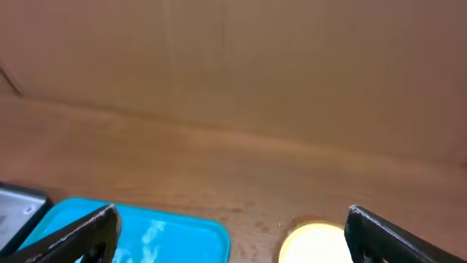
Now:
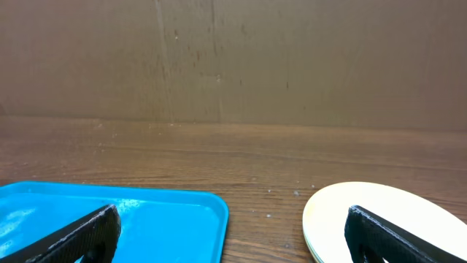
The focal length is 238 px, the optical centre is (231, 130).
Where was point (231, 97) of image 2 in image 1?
[236, 111]
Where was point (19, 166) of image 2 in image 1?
[63, 173]
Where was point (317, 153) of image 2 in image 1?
[302, 179]
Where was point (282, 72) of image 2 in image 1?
[283, 99]
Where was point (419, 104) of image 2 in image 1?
[398, 137]
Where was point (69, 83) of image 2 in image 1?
[85, 80]
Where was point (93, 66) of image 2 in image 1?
[106, 69]
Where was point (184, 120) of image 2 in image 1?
[192, 123]
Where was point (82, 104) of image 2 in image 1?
[98, 97]
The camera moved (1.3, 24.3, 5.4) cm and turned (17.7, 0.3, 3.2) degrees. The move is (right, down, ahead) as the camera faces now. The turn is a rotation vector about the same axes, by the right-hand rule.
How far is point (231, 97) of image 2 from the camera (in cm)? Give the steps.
In image 1: (236, 111)
Lens distortion: small
Corrected for the turn = (236, 111) rotated by (-17.7, -0.3, -3.2) degrees = (236, 185)
Parallax in y = 185 - 97 = 88 px
Pixels from centre = 185 - 130 = 55 px
Depth = (focal length * move down - pixels from centre * move ahead) / parallax = (238 * 24.3 - 55 * 5.4) / 88 = (5783.4 - 297) / 88 = 5486.4 / 88 = 62.3 cm
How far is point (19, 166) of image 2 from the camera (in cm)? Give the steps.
In image 1: (63, 173)
Lens distortion: small
Corrected for the turn = (63, 173) rotated by (-17.7, -0.3, -3.2) degrees = (46, 268)
Parallax in y = 268 - 166 = 102 px
Pixels from centre = 268 - 130 = 138 px
Depth = (focal length * move down - pixels from centre * move ahead) / parallax = (238 * 24.3 - 138 * 5.4) / 102 = (5783.4 - 745.2) / 102 = 5038.2 / 102 = 49.4 cm
